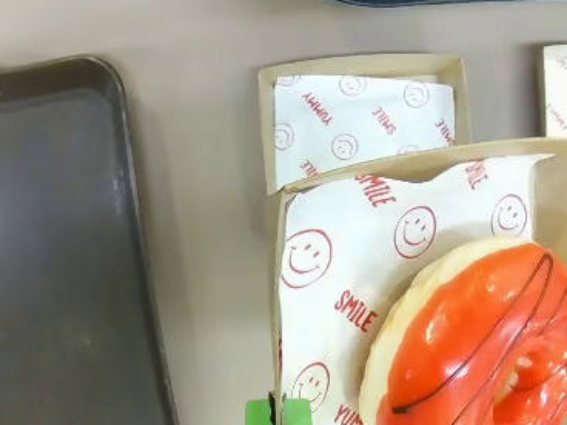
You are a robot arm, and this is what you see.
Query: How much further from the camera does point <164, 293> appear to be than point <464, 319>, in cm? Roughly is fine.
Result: 24 cm
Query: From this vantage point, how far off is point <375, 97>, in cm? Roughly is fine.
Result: 37 cm
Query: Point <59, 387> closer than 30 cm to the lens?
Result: no
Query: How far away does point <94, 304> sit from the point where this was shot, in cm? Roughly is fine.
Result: 39 cm
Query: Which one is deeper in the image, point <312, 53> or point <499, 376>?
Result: point <312, 53>
